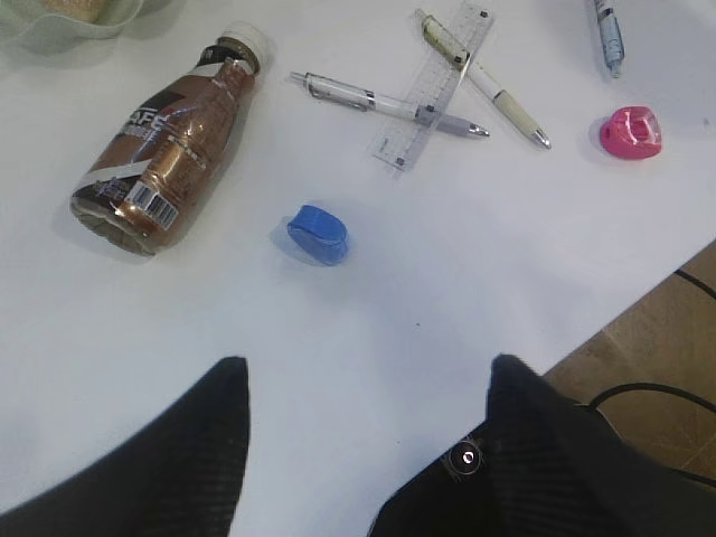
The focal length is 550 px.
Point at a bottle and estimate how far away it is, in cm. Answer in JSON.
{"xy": [138, 196], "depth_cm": 29.8}
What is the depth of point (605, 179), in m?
0.403
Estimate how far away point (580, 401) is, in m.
1.102
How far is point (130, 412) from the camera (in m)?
0.315
